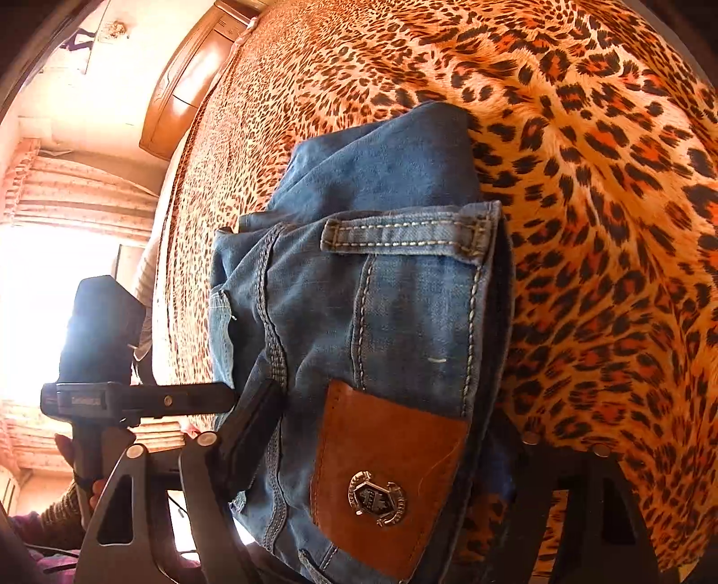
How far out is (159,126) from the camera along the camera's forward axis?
1.513 metres

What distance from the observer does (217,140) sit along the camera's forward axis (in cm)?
38.4

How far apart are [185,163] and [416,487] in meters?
0.819

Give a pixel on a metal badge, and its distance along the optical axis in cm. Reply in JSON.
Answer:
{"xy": [377, 497], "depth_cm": 7.4}

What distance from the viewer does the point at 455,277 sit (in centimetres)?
7.2

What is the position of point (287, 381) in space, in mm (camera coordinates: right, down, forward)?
(-32, 30, 110)

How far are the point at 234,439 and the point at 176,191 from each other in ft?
2.364

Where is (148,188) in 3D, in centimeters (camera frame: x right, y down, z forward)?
(-214.7, -119.3, 192.9)

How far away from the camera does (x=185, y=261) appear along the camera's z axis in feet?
1.236

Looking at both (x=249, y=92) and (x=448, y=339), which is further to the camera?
(x=249, y=92)

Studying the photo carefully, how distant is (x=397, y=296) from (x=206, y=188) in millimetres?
431

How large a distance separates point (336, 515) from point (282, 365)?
0.217 ft

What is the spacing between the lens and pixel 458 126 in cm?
9.3

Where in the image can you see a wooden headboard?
[189, 77]

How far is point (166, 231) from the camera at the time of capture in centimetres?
53.5

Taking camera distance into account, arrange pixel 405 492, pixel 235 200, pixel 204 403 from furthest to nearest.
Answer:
1. pixel 235 200
2. pixel 204 403
3. pixel 405 492

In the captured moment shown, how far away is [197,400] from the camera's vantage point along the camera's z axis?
13.0 cm

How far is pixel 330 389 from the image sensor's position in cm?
9.3
